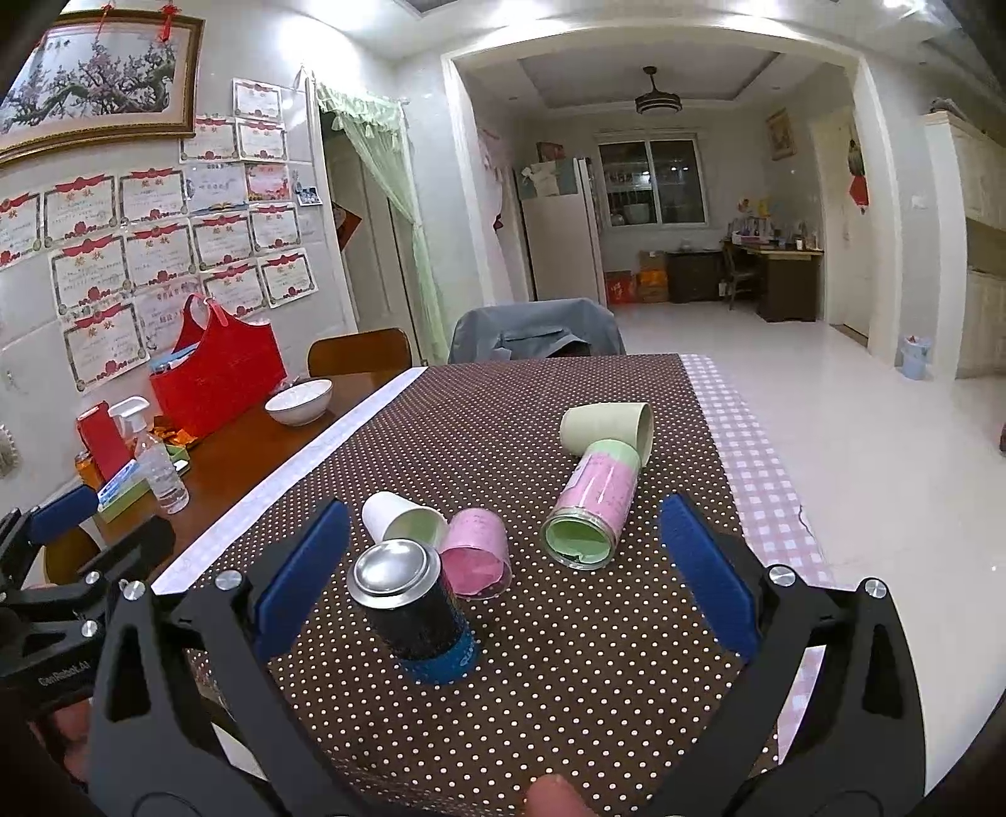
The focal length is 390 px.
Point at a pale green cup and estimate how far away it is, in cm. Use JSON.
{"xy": [606, 425], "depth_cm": 43.4}
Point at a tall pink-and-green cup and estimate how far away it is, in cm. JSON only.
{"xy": [591, 503], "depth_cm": 31.4}
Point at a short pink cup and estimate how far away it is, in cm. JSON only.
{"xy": [475, 560], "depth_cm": 29.8}
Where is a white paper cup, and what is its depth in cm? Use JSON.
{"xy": [402, 518], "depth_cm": 33.6}
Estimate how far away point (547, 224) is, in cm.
364.5
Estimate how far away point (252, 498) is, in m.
0.50
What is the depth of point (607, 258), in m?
4.70
